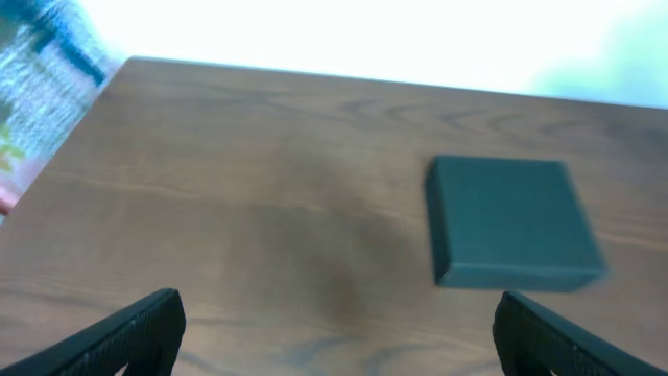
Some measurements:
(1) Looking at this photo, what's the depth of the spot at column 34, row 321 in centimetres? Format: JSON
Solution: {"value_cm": 45.3}
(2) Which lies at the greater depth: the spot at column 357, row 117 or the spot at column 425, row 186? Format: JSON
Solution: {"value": "spot at column 357, row 117"}
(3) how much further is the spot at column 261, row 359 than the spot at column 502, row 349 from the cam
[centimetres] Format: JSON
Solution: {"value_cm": 34.1}
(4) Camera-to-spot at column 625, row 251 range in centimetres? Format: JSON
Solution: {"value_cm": 52.8}
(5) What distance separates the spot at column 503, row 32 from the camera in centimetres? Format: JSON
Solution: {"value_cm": 66.2}
